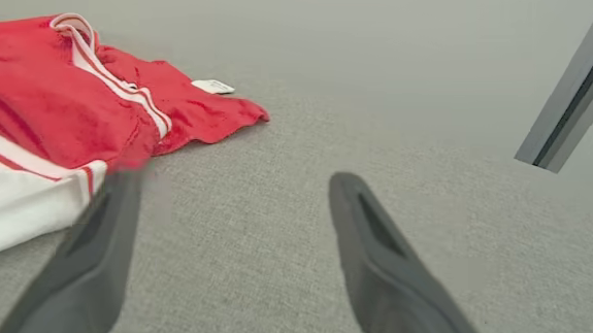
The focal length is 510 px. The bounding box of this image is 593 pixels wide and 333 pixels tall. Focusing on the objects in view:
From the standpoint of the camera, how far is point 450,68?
73.6cm

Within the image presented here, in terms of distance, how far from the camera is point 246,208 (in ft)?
0.949

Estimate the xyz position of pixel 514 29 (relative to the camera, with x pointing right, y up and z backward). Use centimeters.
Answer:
(29.3, 18.6, -69.8)

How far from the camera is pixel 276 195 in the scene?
30.7 centimetres

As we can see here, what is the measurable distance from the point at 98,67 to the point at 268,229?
166 millimetres

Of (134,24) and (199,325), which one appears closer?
(199,325)

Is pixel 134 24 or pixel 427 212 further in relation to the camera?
pixel 134 24

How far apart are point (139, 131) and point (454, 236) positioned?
0.199 metres

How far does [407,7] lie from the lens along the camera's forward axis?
2.328 ft

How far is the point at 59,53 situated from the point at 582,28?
0.647m

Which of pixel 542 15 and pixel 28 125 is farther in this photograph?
pixel 542 15

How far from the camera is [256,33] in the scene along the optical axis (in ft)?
2.522

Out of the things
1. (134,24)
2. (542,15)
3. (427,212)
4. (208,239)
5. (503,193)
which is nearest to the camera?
(208,239)

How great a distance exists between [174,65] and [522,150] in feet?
1.799

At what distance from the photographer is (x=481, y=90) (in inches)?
29.23

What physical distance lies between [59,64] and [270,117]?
0.539 ft

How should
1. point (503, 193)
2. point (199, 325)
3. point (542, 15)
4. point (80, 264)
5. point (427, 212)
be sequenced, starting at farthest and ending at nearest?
point (542, 15) → point (503, 193) → point (427, 212) → point (199, 325) → point (80, 264)

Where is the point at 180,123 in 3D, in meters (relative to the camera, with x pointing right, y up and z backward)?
(-0.077, 0.029, -0.333)

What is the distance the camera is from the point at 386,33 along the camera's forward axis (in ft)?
2.397

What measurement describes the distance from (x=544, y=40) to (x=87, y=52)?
1.971ft

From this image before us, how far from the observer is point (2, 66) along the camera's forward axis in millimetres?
258

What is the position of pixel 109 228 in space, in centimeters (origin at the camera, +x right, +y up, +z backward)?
(-3.1, -1.1, -8.3)

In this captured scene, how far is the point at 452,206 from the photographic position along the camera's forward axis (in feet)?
1.152
